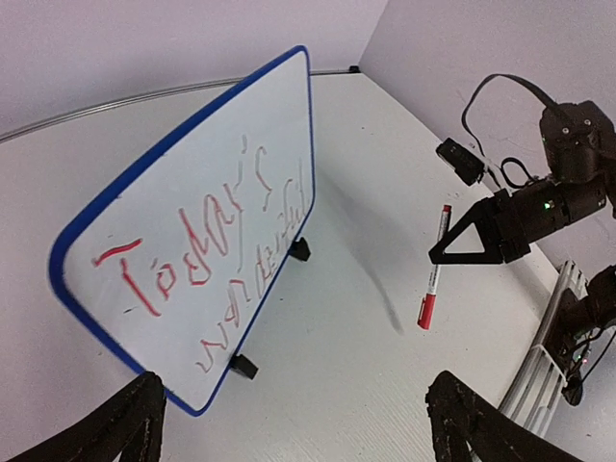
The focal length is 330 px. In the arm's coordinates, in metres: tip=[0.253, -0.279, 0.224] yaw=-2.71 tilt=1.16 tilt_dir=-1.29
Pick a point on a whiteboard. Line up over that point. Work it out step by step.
Whiteboard: at (166, 267)
Spot straight below the gripper: (223, 429)
Gap right in the image ≈ -0.059 m
Gap up in the image ≈ 0.072 m
Image right, in the arm's axes = (cos(yaw), sin(yaw)) = (cos(-2.71), sin(-2.71)) = (-0.908, -0.418)
Image up, in the arm's axes = (-sin(yaw), cos(yaw)) = (0.418, -0.908)
Move = gap right · image right + gap up · image up = -0.059 · (-0.908, -0.418) + 0.072 · (0.418, -0.908) = (0.084, -0.041) m
Target = tip + move = (0.253, -0.279) + (0.084, -0.041) = (0.337, -0.320) m
Length of the move = √(0.084² + (-0.041)²) = 0.093 m
Already lined up (within 0.02 m)? 0.093 ≥ 0.02, so no
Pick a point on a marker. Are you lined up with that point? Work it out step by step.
Marker: at (444, 223)
Spot straight below the gripper: (223, 429)
Gap right in the image ≈ 0.198 m
Gap up in the image ≈ 0.197 m
Image right, in the arm's axes = (cos(yaw), sin(yaw)) = (cos(-2.71), sin(-2.71)) = (-0.908, -0.418)
Image up, in the arm's axes = (-sin(yaw), cos(yaw)) = (0.418, -0.908)
Move = gap right · image right + gap up · image up = 0.198 · (-0.908, -0.418) + 0.197 · (0.418, -0.908) = (-0.097, -0.262) m
Target = tip + move = (0.253, -0.279) + (-0.097, -0.262) = (0.156, -0.541) m
Length of the move = √((-0.097)² + (-0.262)²) = 0.279 m
Lined up (within 0.02 m)? 0.279 ≥ 0.02, so no
